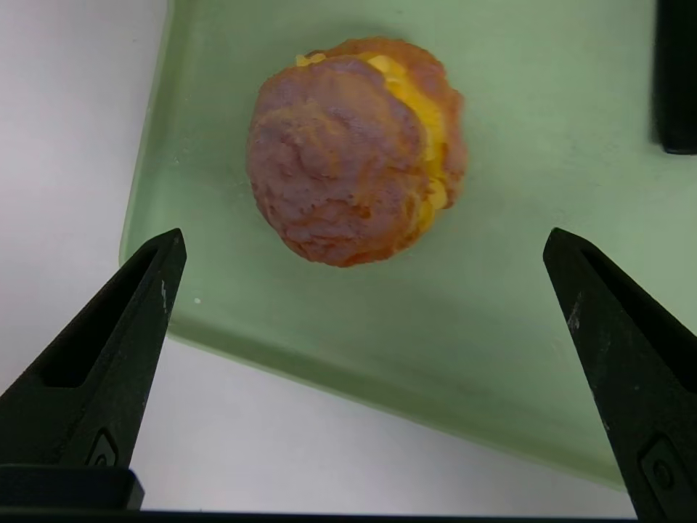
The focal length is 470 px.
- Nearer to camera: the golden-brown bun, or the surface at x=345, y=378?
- The golden-brown bun
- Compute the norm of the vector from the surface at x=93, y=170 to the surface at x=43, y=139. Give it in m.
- 0.026 m
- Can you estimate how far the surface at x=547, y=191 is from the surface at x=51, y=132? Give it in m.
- 0.209 m
